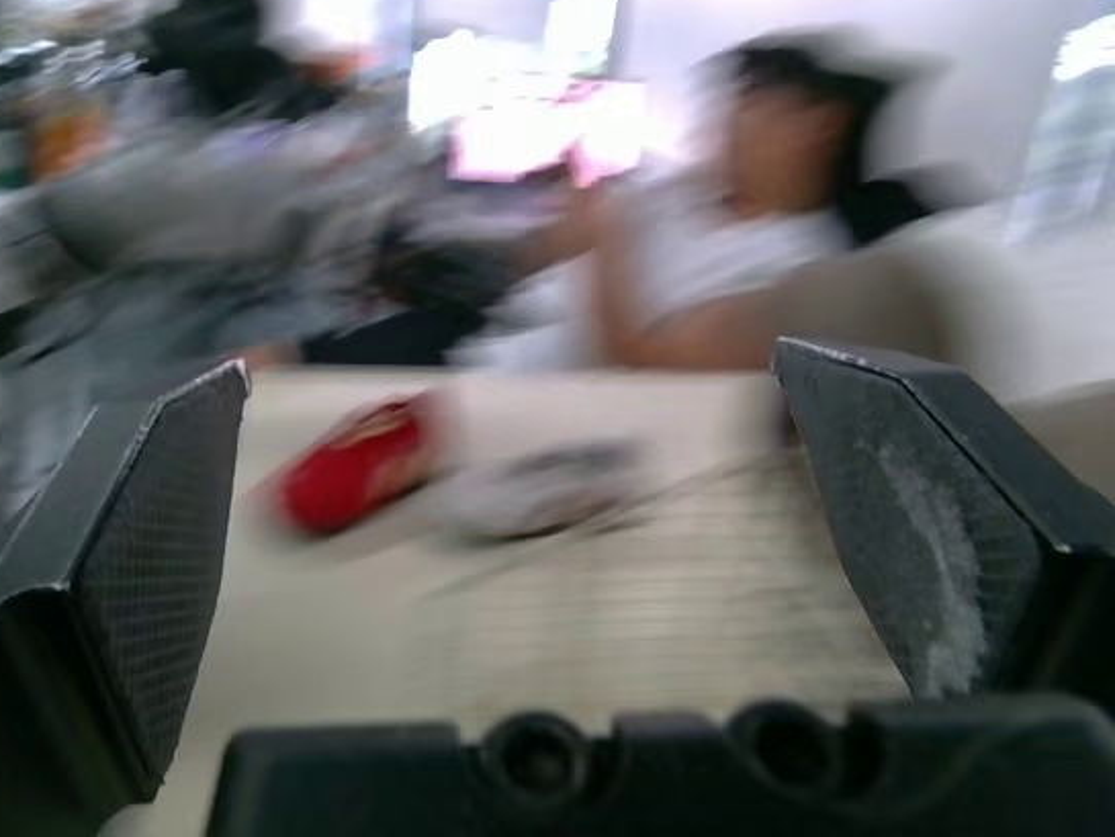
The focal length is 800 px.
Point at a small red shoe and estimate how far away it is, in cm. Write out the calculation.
Location: (375, 457)
Edge pixels: (340, 427), (385, 505)
Span in pixels = √((385 - 340)² + (505 - 427)²) = 90 px
Real span ≈ 6.5 cm
Distance from the camera = focal length · real span / span in pixels = 800 · 6.5 / 90 = 57.8 cm
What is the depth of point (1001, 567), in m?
0.063
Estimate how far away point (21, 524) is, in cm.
6.4
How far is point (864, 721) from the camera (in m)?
0.050
